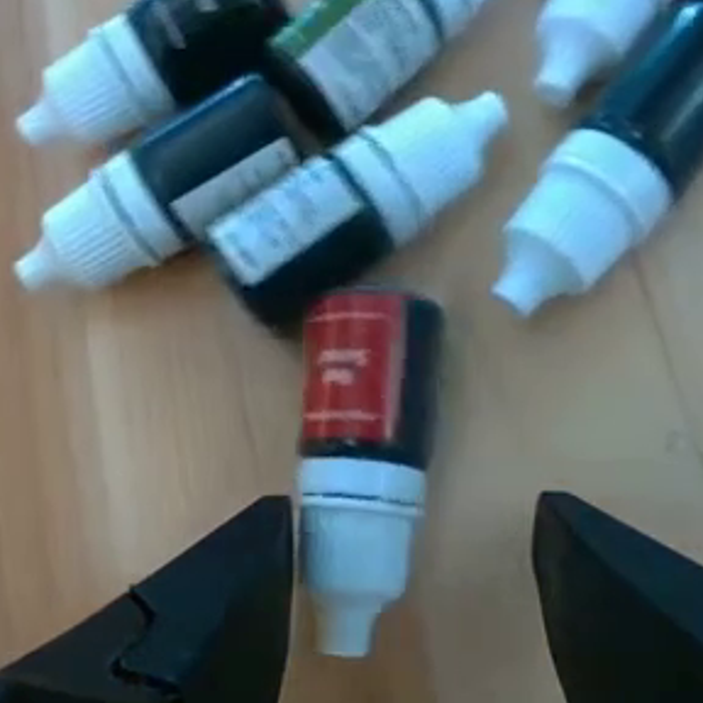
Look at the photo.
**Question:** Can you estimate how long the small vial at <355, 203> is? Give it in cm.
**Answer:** 4.7 cm.

